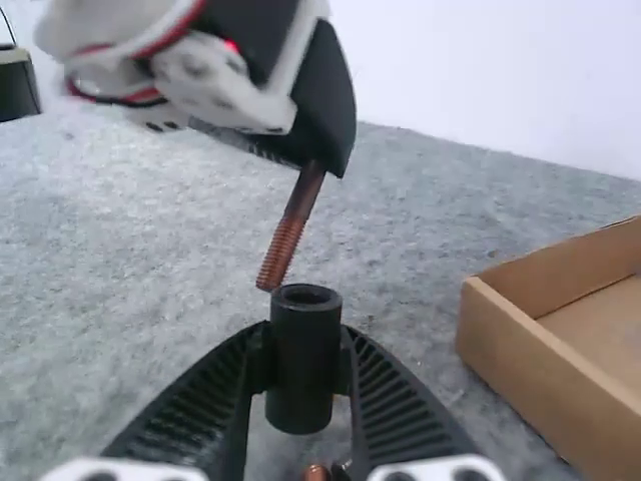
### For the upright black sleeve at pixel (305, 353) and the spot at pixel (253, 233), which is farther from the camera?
the spot at pixel (253, 233)

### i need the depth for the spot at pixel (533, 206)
32.0cm

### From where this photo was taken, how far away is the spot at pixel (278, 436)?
16.7cm

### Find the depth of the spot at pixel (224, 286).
24.4cm

